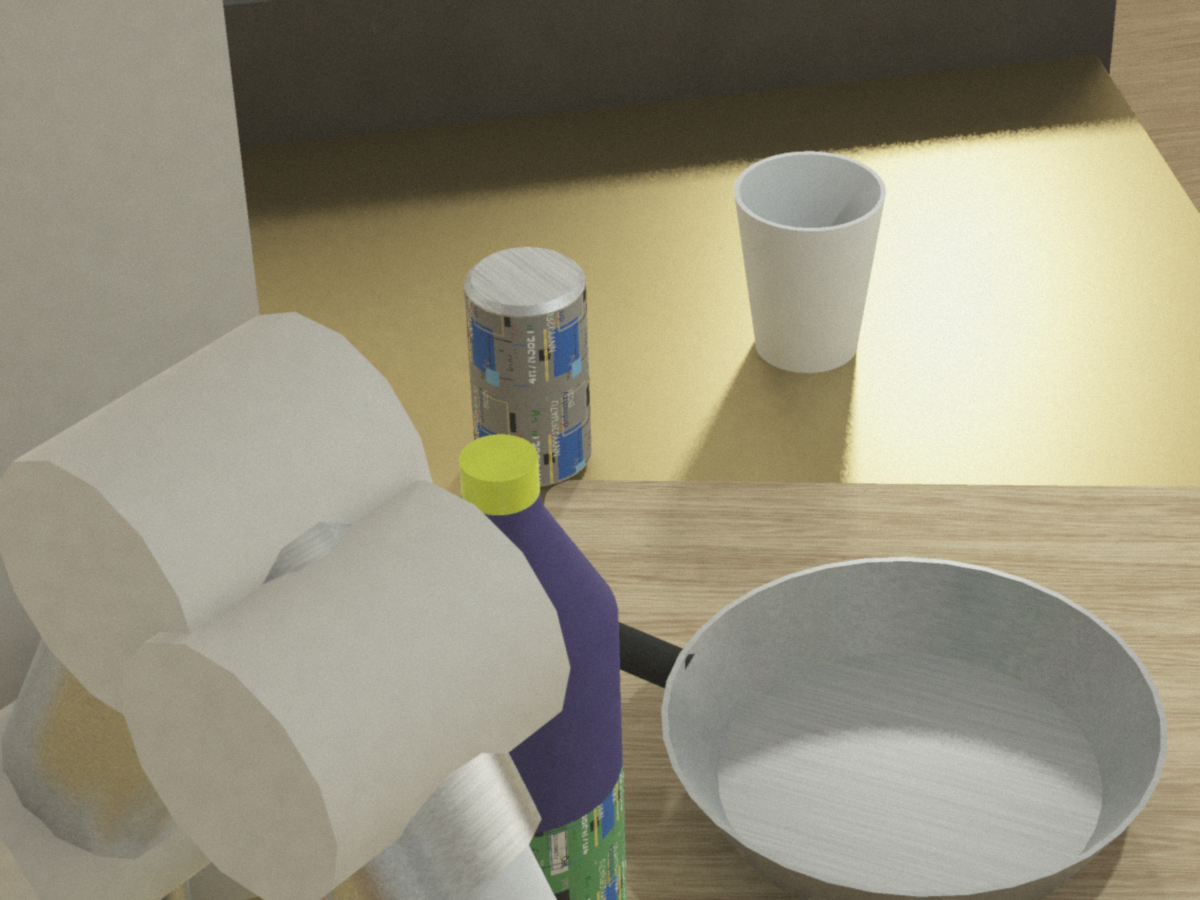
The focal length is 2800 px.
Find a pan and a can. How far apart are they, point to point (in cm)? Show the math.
Pan: at (908, 730), depth ~ 138.9 cm
Can: at (531, 355), depth ~ 150.5 cm
Difference in the image plane ~ 26.8 cm
Depth difference = 150.5 - 138.9 = 11.6 cm
Distance = sqrt(difference in the image plane**2 + depth difference**2) = sqrt(26.8**2 + 11.6**2) = 29.2 cm
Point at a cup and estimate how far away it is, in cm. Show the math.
Pixel: (808, 264)
Opposite edges: (810, 152), (810, 372)
Size in the image = 372 - 152 = 220 px
Physical size ~ 12.9 cm
Depth = focal length * physical size / size in the image = 2800 * 12.9 / 220 = 164.2 cm
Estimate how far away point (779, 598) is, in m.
1.420
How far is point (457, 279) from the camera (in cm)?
173.7
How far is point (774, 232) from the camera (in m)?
1.581
